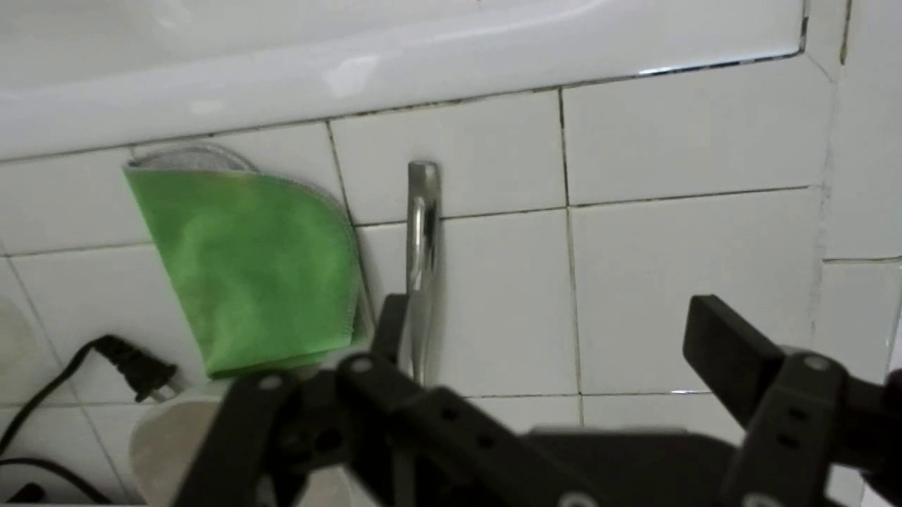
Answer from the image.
(1) How far away does the folded green cloth sit from the point where this was shot?
Solution: Approximately 10.5 inches.
(2) How far away does the shiny metal utensil sit from the point where this was shot?
Solution: Approximately 10.1 inches.
(3) Before the grasp: does the folded green cloth fit within a 2.2 inches grip aperture? True or false?
Solution: False.
(4) What distance is there between the folded green cloth @ column 261, row 268 and the shiny metal utensil @ column 422, row 211?
Solution: Approximately 3.5 inches.
